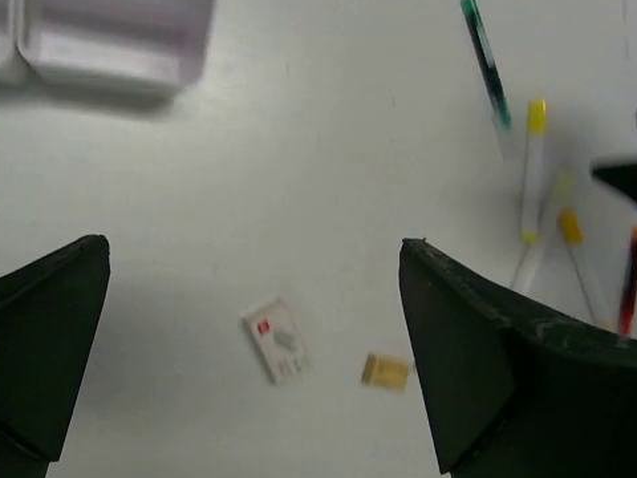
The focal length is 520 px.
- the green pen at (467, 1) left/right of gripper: right
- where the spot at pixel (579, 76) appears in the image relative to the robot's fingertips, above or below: above
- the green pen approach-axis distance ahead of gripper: 12.2 inches
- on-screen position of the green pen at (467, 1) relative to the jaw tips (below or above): above
